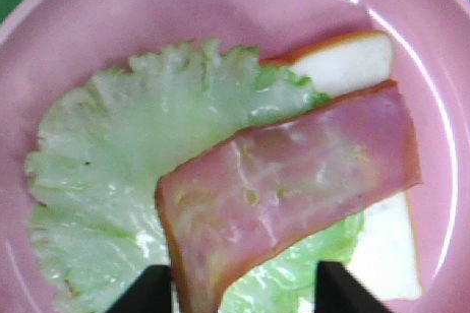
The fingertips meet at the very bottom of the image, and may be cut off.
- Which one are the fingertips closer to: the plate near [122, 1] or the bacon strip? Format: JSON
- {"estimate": "bacon strip"}
